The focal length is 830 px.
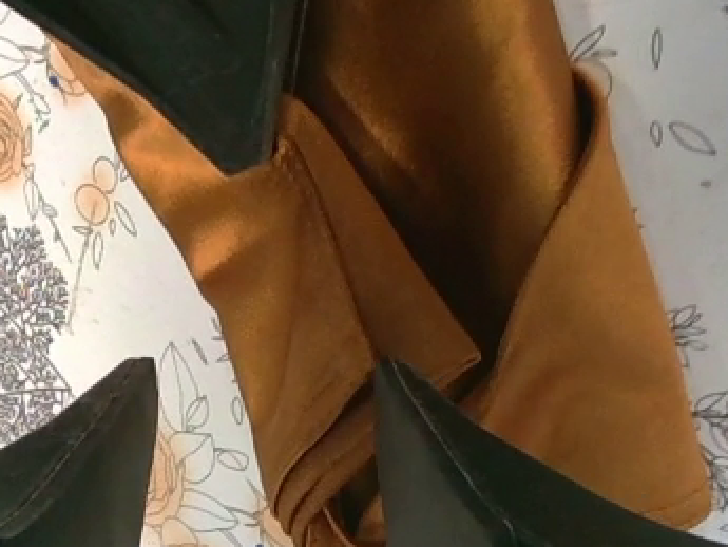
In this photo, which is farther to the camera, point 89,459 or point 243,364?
point 243,364

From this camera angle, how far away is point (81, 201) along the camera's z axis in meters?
0.230

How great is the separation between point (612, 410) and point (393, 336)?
0.144 feet

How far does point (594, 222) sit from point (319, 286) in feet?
0.189

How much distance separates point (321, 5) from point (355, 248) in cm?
5.3

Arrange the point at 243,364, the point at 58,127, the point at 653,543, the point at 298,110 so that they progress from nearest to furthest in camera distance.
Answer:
1. the point at 653,543
2. the point at 298,110
3. the point at 243,364
4. the point at 58,127

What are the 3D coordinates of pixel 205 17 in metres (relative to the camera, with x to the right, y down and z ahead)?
(-0.030, -0.048, 0.153)

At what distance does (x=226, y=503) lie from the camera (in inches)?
8.97

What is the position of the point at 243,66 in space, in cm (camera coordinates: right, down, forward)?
(-2.4, -4.1, 16.1)

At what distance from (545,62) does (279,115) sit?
0.056m

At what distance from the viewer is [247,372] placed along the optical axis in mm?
195

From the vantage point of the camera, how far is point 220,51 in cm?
15.9

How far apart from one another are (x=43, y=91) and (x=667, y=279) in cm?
17.0

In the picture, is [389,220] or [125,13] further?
[389,220]

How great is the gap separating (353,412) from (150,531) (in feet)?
0.344

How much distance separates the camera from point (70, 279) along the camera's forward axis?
238 millimetres

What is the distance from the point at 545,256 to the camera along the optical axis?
155mm

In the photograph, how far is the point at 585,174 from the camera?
0.504 feet

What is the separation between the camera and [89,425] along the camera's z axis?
0.105 meters

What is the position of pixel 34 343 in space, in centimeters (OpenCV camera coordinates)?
(-10.3, 2.2, 24.9)

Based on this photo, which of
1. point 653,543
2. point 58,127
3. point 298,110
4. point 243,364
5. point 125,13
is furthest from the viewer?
point 58,127

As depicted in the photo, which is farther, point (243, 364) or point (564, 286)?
point (243, 364)

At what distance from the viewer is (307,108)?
17.6cm
